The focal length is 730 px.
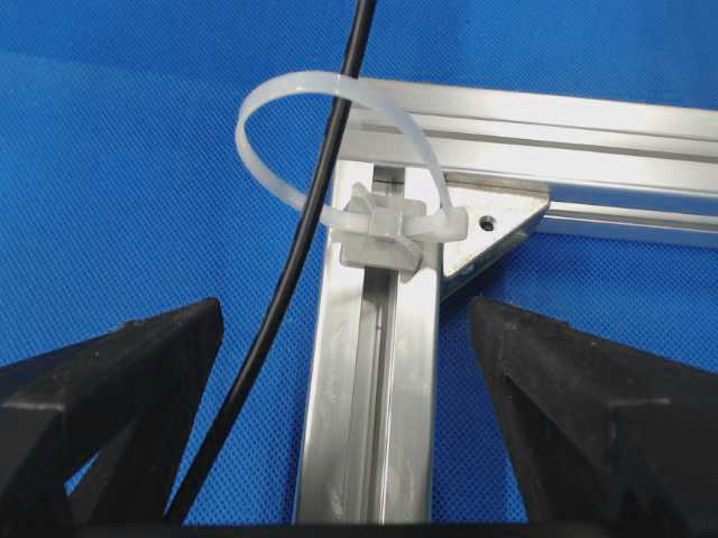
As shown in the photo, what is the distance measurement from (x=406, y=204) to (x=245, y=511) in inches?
3.29

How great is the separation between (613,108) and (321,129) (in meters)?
0.083

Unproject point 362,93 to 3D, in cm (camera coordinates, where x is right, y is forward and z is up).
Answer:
(0.2, 13.0, 3.3)

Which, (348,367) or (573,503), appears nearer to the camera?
(573,503)

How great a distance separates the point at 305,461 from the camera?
15.6 centimetres

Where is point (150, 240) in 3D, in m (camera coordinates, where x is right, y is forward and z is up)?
(-0.057, 0.204, 0.011)

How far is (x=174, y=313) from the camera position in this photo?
0.137 m

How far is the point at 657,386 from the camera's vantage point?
0.097 meters

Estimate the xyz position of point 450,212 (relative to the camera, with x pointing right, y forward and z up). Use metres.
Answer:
(0.022, 0.166, 0.015)

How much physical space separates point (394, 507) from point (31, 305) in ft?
0.366

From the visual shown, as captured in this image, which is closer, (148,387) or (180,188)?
(148,387)

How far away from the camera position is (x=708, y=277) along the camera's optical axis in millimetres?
204

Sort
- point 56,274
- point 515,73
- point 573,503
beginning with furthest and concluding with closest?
point 515,73 → point 56,274 → point 573,503

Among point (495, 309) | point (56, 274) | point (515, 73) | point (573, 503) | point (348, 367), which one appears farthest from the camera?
point (515, 73)

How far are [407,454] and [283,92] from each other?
8.0 cm

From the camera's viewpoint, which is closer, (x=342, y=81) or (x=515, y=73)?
(x=342, y=81)

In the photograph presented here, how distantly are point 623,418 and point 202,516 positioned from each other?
11.8 centimetres

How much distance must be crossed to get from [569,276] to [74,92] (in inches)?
6.22

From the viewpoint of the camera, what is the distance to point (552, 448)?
0.408 feet

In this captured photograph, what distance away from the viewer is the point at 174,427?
0.422 ft

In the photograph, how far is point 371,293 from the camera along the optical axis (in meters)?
0.177

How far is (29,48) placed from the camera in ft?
0.759

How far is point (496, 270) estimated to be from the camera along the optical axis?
20.2cm
